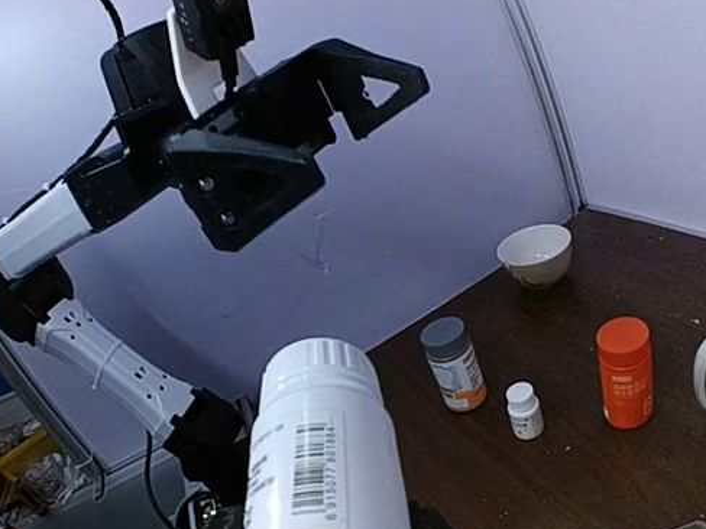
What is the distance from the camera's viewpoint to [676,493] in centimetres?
34.0

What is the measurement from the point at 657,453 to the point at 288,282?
1.834 ft

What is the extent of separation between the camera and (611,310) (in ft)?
1.951

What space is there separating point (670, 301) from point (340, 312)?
50.2 cm

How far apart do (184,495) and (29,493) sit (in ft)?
1.269

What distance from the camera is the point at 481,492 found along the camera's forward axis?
1.469 feet

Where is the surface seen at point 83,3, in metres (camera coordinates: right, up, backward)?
(-0.366, 0.364, -0.539)

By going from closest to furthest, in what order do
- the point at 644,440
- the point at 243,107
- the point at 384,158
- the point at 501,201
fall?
the point at 243,107 → the point at 644,440 → the point at 384,158 → the point at 501,201

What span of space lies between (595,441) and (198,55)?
48.2 centimetres

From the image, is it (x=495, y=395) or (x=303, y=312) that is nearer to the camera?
(x=495, y=395)

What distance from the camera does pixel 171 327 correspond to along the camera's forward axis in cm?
70.4

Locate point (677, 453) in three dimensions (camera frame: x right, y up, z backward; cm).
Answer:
(31.2, -17.6, -37.4)

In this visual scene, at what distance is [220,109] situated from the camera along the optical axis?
0.843ft

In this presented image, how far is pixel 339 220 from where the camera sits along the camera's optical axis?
75.6cm

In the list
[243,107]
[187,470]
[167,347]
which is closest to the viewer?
[243,107]

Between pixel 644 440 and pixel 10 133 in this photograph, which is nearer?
pixel 644 440

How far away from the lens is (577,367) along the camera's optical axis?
1.760 feet

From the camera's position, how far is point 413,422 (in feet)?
1.900

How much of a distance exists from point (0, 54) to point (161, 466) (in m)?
0.663

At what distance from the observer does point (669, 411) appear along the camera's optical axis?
0.419m

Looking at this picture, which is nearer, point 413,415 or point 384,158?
point 413,415

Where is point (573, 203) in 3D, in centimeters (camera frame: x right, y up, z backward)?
(44.3, 12.2, -91.4)

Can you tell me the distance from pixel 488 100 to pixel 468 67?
69mm
